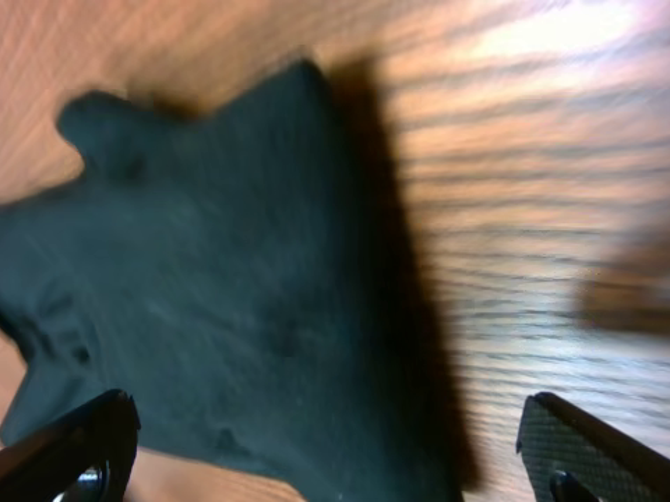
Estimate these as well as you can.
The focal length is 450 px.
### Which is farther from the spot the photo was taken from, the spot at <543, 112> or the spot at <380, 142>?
the spot at <380, 142>

